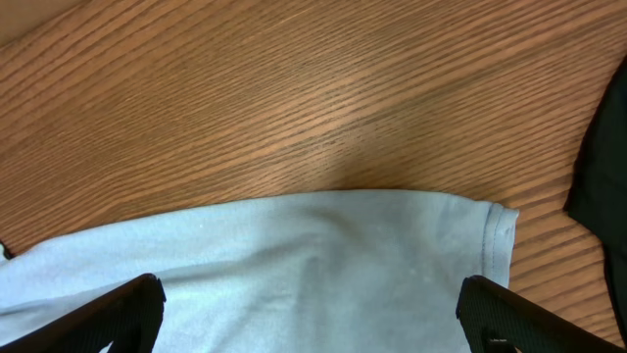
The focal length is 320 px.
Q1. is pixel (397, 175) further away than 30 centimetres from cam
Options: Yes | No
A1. No

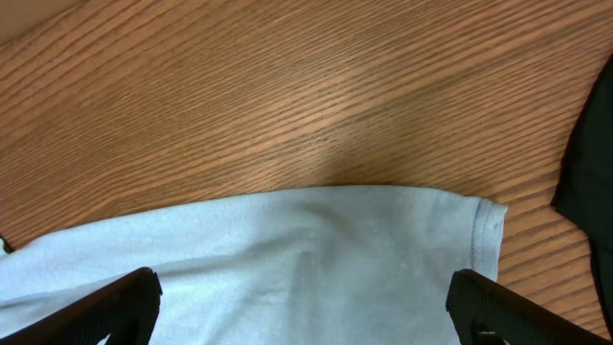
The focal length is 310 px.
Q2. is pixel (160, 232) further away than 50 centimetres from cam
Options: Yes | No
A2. No

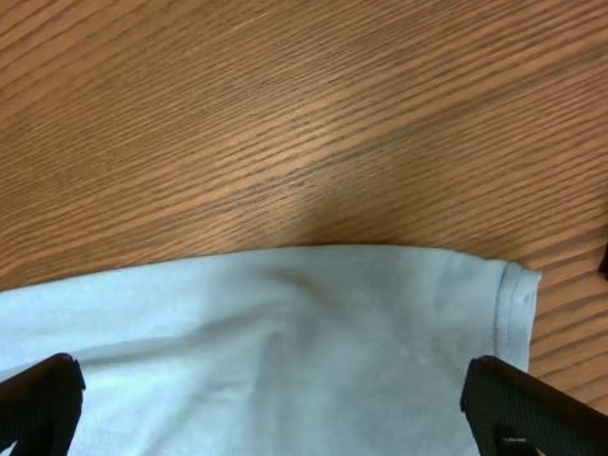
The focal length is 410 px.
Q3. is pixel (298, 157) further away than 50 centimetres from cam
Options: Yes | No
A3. No

